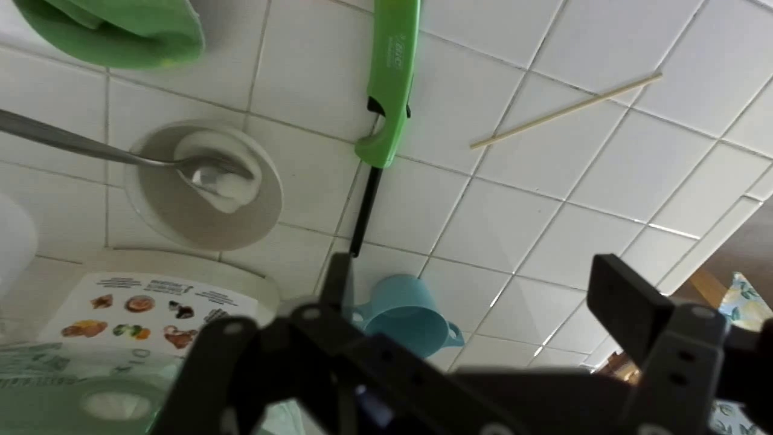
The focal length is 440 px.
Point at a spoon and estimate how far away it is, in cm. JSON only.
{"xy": [200, 168], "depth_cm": 39.5}
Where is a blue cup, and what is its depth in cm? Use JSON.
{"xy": [417, 330], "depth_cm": 53.3}
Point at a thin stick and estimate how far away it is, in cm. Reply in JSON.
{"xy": [650, 79], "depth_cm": 40.3}
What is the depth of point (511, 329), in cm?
59.9
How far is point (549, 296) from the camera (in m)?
0.566
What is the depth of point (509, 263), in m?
0.526
